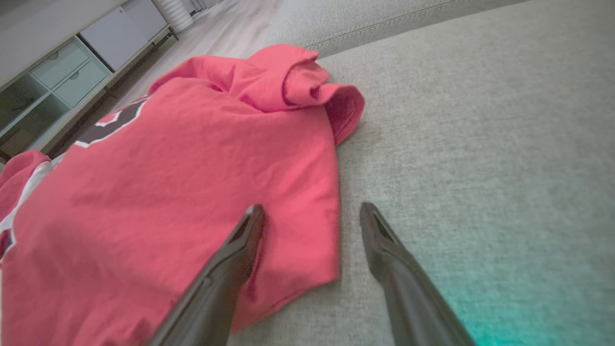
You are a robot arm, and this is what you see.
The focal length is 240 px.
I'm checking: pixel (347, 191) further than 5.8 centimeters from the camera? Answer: yes
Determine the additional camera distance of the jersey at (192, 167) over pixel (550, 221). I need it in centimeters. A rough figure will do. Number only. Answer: 3
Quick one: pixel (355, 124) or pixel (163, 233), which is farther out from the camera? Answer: pixel (355, 124)
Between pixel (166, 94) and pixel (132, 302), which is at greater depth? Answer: pixel (166, 94)
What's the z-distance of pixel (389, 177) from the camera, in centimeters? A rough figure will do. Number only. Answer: 10
